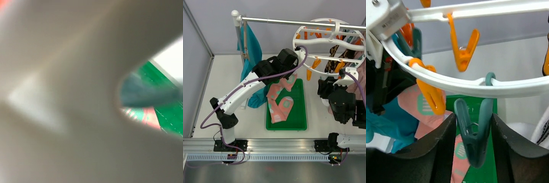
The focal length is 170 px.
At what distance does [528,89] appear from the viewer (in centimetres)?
11.1

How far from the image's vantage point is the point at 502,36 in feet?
2.547

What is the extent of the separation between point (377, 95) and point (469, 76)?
508 millimetres

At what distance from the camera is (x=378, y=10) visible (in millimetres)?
162

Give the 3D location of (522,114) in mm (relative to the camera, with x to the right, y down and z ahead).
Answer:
(214, 75, 551)

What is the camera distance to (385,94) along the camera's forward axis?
246 mm

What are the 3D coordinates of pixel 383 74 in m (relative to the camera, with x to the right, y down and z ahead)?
(-0.085, -0.019, 0.210)

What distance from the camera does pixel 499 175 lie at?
0.100 m

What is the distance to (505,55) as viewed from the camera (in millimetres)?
710

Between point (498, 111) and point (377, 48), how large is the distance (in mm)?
473

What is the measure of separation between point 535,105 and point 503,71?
18.8 cm

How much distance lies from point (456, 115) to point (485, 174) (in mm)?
417

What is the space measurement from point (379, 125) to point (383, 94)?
22.9 centimetres

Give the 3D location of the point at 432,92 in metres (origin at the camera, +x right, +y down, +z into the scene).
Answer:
(-0.026, 0.001, 0.187)

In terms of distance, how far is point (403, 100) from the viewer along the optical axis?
0.336 meters

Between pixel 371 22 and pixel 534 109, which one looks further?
pixel 534 109

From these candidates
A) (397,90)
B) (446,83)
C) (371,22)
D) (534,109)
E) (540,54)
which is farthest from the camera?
(540,54)

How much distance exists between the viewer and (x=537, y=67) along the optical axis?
2.071 ft

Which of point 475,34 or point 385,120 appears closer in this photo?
point 475,34

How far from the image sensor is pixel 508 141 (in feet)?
0.276

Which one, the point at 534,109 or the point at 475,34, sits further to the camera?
the point at 534,109

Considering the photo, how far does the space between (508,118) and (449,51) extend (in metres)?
0.440

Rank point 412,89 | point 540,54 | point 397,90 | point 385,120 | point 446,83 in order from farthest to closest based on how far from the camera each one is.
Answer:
point 540,54 > point 385,120 > point 412,89 > point 397,90 > point 446,83
